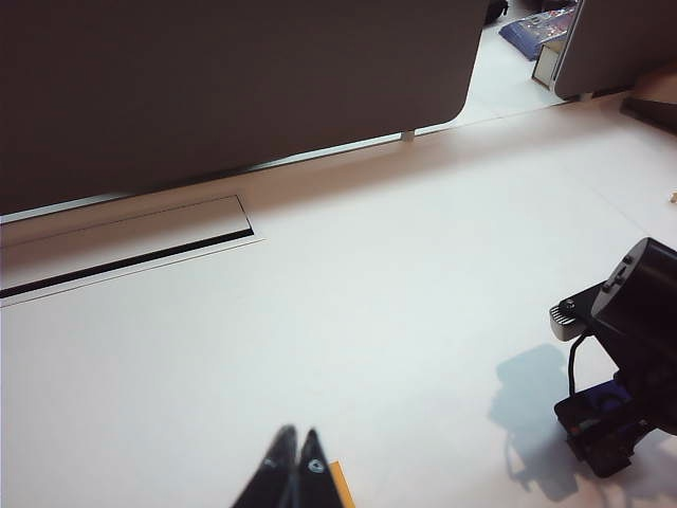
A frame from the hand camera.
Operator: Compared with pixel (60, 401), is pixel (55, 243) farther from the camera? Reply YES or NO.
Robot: YES
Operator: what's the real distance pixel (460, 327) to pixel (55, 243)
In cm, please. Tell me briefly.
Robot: Best guess: 54 cm.
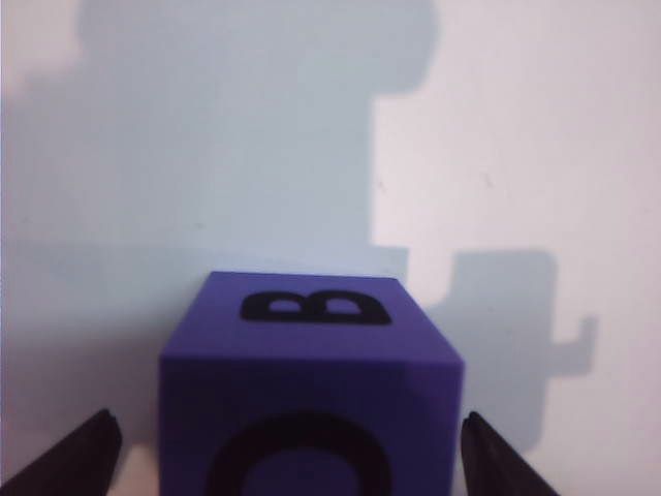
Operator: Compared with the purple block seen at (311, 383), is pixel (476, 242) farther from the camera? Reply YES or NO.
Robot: YES
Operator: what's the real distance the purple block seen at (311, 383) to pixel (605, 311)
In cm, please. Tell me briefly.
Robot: Best guess: 11 cm.
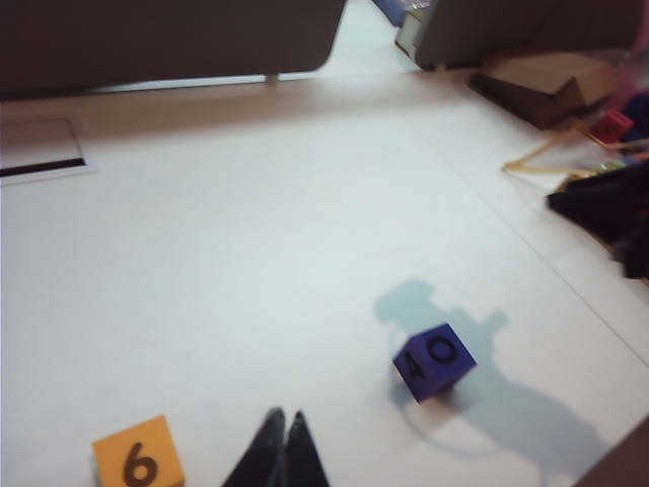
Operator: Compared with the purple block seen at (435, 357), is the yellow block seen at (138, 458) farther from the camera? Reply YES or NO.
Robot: NO
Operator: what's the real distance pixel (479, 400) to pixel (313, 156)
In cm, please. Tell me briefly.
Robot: Best guess: 40 cm.
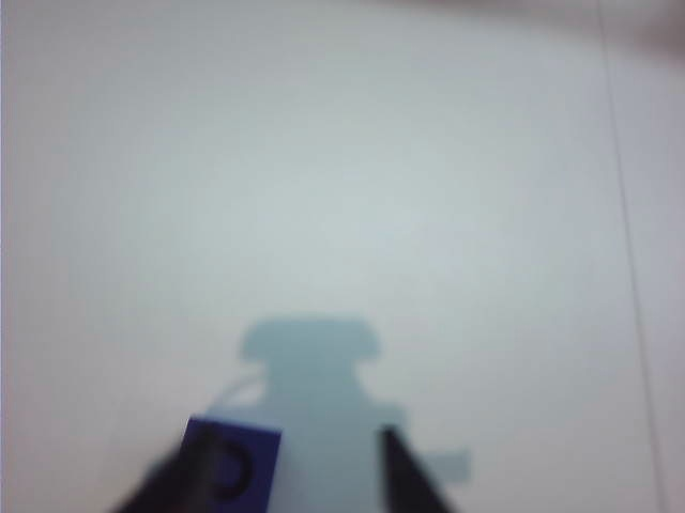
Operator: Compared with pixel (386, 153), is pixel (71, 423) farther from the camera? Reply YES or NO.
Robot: NO
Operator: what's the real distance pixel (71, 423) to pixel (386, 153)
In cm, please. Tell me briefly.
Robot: Best guess: 30 cm.
